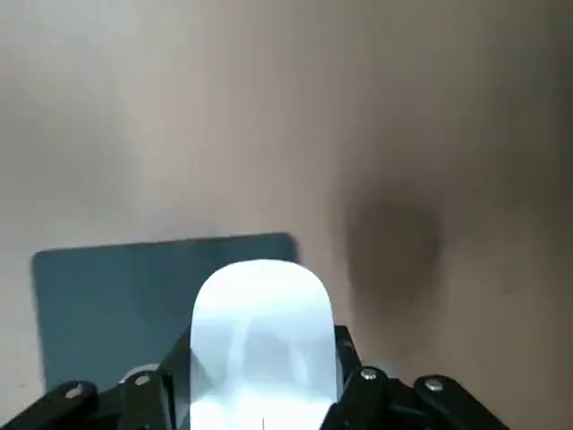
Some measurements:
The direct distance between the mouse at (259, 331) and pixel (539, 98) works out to twenty-four centimetres.
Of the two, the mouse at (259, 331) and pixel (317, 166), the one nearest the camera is the mouse at (259, 331).
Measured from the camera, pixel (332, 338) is fourteen centimetres away.
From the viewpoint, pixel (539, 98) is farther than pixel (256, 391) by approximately ten centimetres.
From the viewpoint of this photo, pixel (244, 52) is twenty-five centimetres away.
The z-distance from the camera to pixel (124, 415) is eight centimetres.
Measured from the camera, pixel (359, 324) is twenty-five centimetres away.
